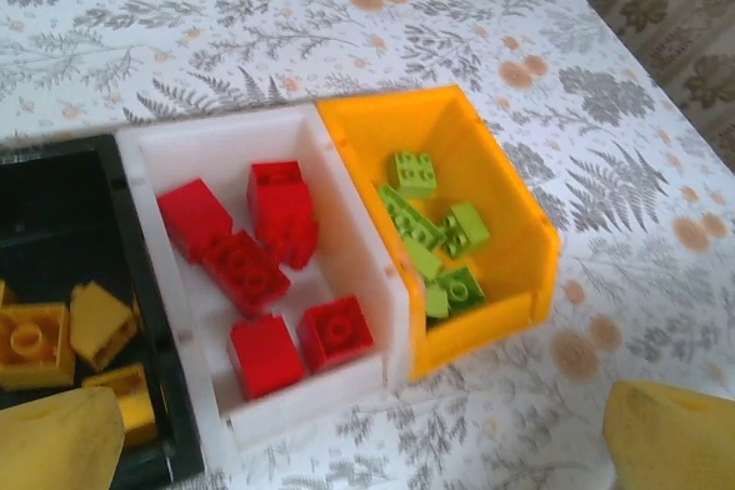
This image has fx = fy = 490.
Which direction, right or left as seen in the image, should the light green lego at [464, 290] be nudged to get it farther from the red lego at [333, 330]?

Right.

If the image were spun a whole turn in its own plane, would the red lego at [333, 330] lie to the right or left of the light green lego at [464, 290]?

Left.

